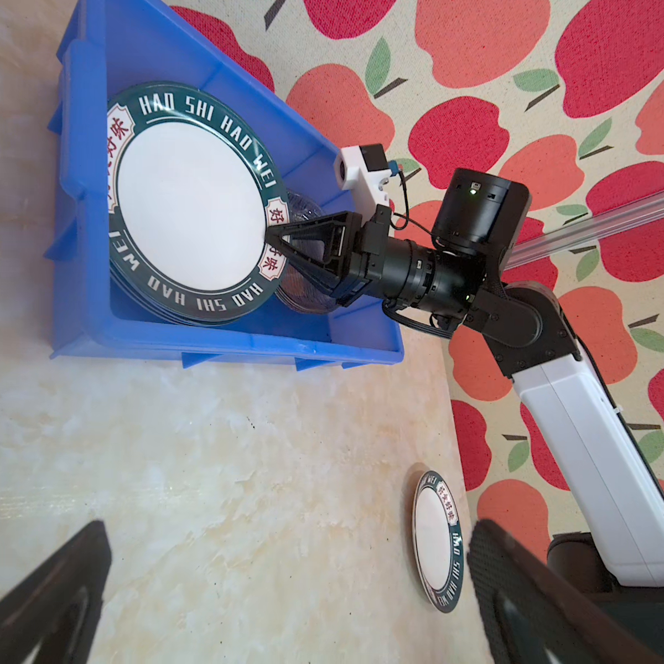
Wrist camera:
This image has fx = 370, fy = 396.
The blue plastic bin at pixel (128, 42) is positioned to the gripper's left.
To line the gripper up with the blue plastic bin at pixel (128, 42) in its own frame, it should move 12.1 cm to the left and 14.1 cm up.
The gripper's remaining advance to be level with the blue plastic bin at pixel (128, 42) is 28.4 cm.
